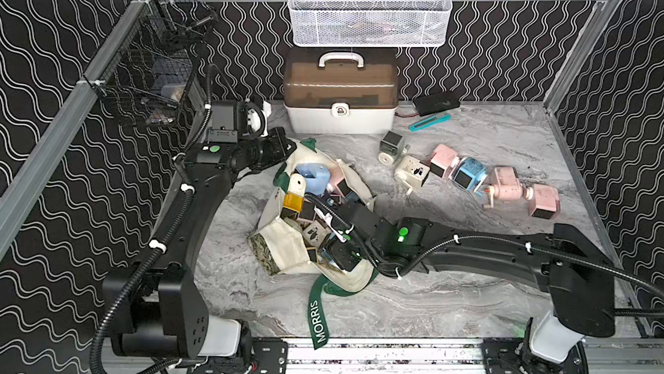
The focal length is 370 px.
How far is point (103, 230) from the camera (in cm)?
80.1
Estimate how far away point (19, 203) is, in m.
0.553
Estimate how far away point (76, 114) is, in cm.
67.3
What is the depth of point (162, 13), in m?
0.970
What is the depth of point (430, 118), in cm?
117.7
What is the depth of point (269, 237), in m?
0.810
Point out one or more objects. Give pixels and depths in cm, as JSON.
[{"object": "cream white pencil sharpener", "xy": [410, 172], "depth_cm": 100.3}, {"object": "green pencil sharpener", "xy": [391, 145], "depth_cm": 101.5}, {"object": "white wire mesh basket", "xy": [395, 14], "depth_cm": 103.5}, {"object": "black wire basket", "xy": [145, 76], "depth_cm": 95.3}, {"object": "teal utility knife", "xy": [425, 122], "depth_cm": 117.0}, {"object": "black battery pack", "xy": [431, 104], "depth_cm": 120.1}]
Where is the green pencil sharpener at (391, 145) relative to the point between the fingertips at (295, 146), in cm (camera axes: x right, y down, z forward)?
23.6, -0.1, 18.1
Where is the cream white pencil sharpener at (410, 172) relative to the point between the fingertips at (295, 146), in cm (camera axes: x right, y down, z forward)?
28.6, 7.3, 16.9
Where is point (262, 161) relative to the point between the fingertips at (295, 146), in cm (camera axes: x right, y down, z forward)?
-4.6, 2.8, -11.6
